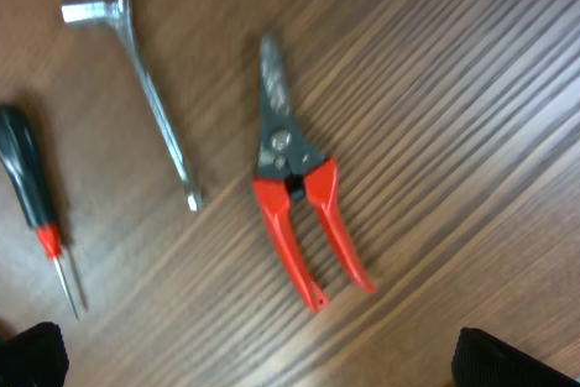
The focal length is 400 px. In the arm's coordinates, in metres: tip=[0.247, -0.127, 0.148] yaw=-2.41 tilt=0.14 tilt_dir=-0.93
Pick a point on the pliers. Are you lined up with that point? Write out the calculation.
Pliers: pixel (296, 172)
Spot straight below the gripper: (256, 183)
Error right in the image ≈ 0.023 m
Error up in the image ≈ 0.008 m
Image right, in the arm's axes = (cos(yaw), sin(yaw)) = (cos(-2.41), sin(-2.41)) = (-0.744, -0.668)
Image up, in the arm's axes = (-sin(yaw), cos(yaw)) = (0.668, -0.744)
Move = error right × image right + error up × image up = 0.023 × (-0.744, -0.668) + 0.008 × (0.668, -0.744) = (-0.012, -0.021) m
Goal = tip + move = (0.247, -0.127) + (-0.012, -0.021) = (0.235, -0.148) m
Distance to move = √((-0.012)² + (-0.021)²) = 0.024 m
Lined up (within 0.02 m)? 0.024 ≥ 0.02, so no
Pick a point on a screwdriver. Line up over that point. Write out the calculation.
Screwdriver: pixel (12, 141)
Spot straight below the gripper: (256, 183)
Error right in the image ≈ -0.138 m
Error up in the image ≈ 0.026 m
Image right, in the arm's axes = (cos(yaw), sin(yaw)) = (cos(-2.41), sin(-2.41)) = (-0.744, -0.668)
Image up, in the arm's axes = (-sin(yaw), cos(yaw)) = (0.668, -0.744)
Move = error right × image right + error up × image up = -0.138 × (-0.744, -0.668) + 0.026 × (0.668, -0.744) = (0.120, 0.073) m
Goal = tip + move = (0.247, -0.127) + (0.120, 0.073) = (0.367, -0.054) m
Distance to move = √(0.120² + 0.073²) = 0.140 m
Lined up before moving (within 0.02 m)? 0.140 ≥ 0.02, so no
